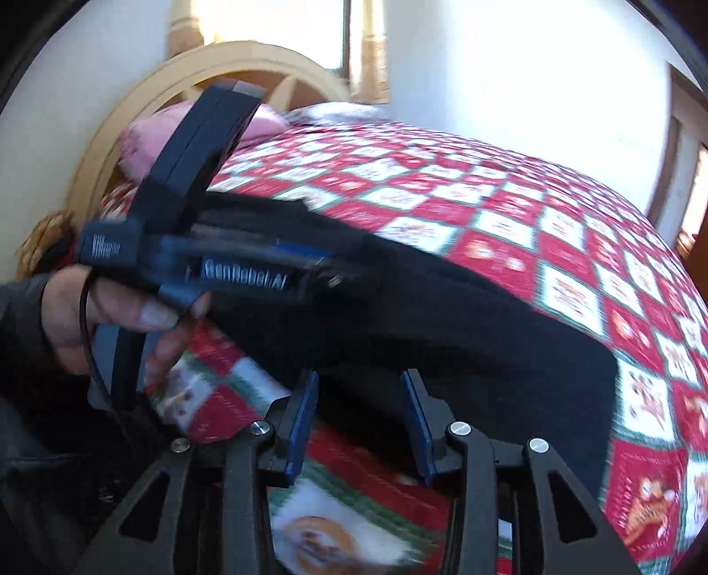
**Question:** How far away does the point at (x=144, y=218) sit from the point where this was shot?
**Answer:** 3.4 inches.

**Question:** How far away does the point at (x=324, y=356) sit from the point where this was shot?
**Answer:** 7.0 inches.

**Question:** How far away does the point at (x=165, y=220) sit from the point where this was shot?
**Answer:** 3.6 inches.

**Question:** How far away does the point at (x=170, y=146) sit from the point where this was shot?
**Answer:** 3.2 inches.

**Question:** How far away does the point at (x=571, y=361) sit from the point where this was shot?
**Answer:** 6.1 inches.

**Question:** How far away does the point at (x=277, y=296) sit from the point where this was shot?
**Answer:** 4.5 inches.

